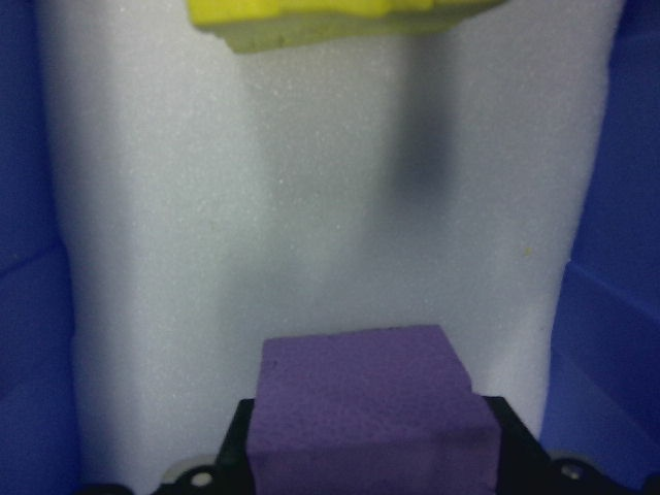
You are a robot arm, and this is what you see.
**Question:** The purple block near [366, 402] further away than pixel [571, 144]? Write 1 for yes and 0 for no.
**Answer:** 0

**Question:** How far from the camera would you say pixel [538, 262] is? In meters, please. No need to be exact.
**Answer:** Approx. 0.17 meters

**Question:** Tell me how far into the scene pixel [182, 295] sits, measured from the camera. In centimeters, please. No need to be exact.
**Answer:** Approx. 17 centimeters

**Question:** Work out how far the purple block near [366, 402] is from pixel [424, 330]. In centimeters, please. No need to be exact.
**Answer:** Approx. 5 centimeters

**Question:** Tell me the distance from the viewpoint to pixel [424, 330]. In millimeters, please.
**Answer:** Approx. 171 millimeters

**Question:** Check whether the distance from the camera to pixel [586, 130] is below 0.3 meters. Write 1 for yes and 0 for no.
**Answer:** 1

